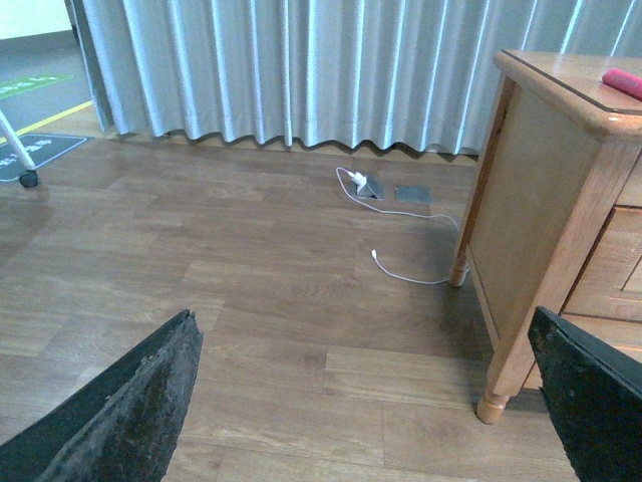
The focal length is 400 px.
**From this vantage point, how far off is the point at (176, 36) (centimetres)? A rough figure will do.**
146

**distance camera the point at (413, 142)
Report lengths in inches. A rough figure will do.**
66

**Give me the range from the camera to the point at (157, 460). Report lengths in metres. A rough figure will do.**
0.08

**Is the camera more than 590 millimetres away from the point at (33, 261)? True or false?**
true

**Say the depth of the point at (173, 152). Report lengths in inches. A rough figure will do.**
64

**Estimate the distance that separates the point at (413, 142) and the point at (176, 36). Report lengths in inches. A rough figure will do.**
40

